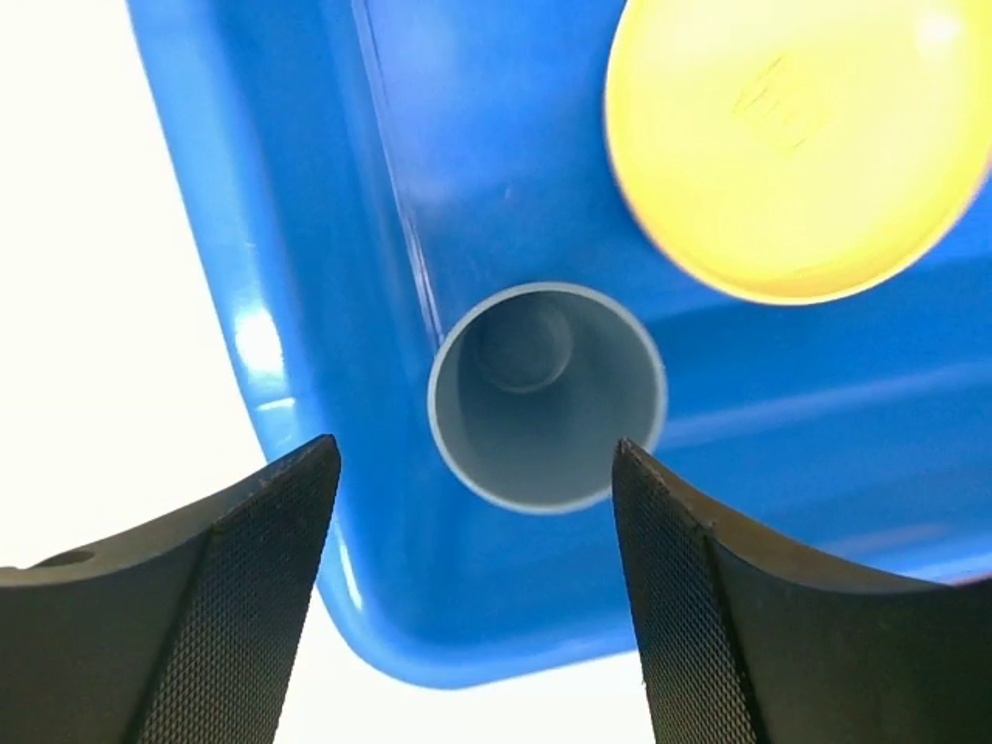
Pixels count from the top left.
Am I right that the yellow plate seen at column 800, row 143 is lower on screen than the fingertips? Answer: no
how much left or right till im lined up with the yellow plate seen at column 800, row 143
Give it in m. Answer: right 0.164
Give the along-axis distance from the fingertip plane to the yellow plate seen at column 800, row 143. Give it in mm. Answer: 216
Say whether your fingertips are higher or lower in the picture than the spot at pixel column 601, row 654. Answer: higher
